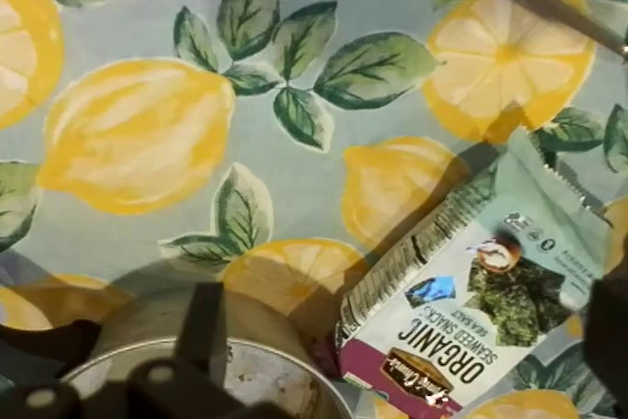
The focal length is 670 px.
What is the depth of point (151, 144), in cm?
29.8
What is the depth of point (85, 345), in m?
0.307
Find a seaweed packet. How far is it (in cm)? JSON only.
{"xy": [481, 282], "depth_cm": 30.8}
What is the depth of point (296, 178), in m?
0.314
